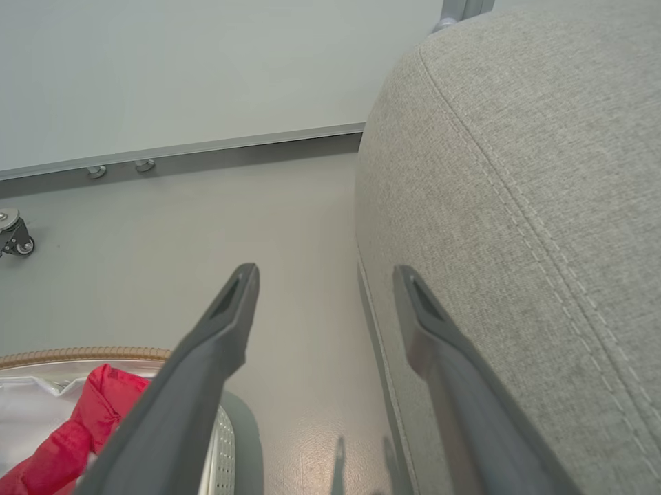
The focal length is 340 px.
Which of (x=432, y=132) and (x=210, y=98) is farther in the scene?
(x=210, y=98)

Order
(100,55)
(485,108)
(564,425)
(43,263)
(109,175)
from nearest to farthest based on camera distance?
(564,425) < (485,108) < (100,55) < (43,263) < (109,175)

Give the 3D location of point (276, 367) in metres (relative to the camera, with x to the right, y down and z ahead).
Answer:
(-0.070, 0.156, 0.434)

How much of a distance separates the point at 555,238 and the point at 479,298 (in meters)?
0.040

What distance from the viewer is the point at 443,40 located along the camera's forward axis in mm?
249

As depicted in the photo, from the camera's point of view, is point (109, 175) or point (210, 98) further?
point (109, 175)

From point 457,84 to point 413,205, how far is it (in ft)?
0.262

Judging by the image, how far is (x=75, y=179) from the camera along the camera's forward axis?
670 mm

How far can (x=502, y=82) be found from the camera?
0.194 m

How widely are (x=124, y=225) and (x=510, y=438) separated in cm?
67.0

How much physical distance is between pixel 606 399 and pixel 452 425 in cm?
8.2

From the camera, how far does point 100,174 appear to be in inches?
26.34

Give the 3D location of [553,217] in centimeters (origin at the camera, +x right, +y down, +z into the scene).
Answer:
(9.4, -1.3, 14.5)

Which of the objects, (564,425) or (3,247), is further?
(3,247)

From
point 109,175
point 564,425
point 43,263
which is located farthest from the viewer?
point 109,175

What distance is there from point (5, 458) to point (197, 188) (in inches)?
18.53

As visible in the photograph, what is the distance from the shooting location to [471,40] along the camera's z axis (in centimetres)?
23.1

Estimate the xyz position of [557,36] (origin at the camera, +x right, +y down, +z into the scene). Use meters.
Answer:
(0.136, -0.127, 0.203)

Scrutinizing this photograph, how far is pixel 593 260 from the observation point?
5.12 inches

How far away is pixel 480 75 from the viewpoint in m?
0.205

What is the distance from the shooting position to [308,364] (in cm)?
43.4

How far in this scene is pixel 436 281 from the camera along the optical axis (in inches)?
7.26

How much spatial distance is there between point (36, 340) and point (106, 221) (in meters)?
0.229
